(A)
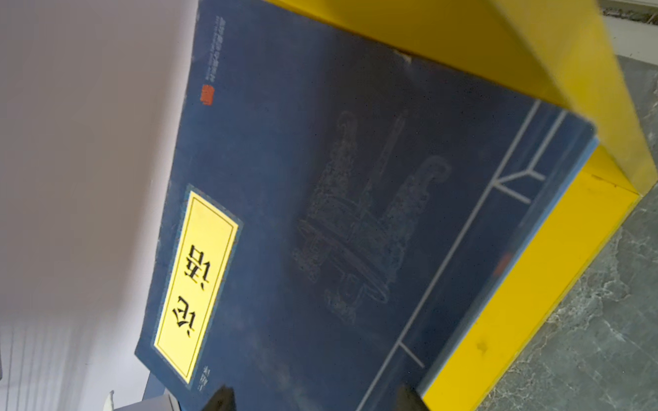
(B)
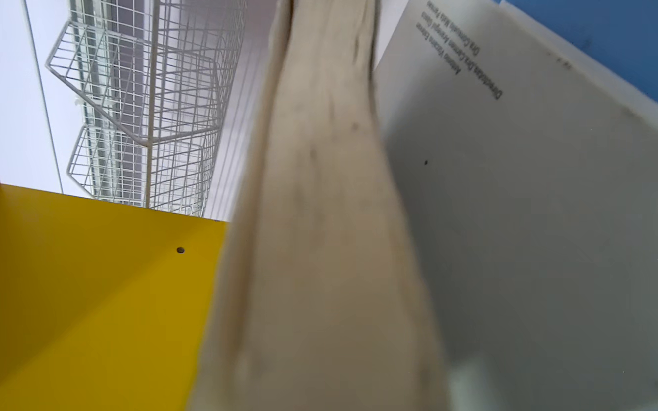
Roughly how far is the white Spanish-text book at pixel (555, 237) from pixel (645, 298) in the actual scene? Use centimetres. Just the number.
2.0
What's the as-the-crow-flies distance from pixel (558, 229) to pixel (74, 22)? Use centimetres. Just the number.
38.0
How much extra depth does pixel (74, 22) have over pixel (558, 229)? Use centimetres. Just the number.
20.5
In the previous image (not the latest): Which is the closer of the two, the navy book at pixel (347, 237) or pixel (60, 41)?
navy book at pixel (347, 237)
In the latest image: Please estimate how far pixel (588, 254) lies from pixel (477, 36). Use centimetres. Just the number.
7.5
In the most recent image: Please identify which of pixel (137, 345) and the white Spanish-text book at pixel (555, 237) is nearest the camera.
white Spanish-text book at pixel (555, 237)
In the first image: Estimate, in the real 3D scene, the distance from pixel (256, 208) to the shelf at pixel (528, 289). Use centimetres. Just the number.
17.5
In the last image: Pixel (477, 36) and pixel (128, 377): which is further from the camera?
pixel (128, 377)
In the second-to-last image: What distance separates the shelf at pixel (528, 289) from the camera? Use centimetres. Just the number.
20.8
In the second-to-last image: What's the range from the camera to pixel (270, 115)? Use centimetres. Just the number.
12.3
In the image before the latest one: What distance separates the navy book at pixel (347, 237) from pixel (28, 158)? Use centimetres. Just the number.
37.0
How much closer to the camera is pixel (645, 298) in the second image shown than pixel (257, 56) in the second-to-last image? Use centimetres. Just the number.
5.8
